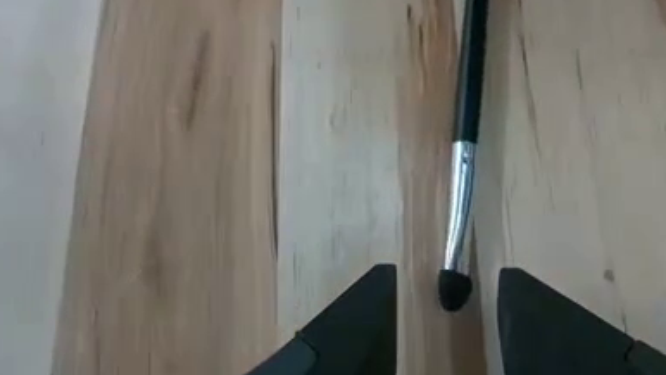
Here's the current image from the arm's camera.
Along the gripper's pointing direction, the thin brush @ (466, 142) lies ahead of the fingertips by 1.3 inches.
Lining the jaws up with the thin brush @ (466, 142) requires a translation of 0.1 inches to the right and 0.9 inches up.
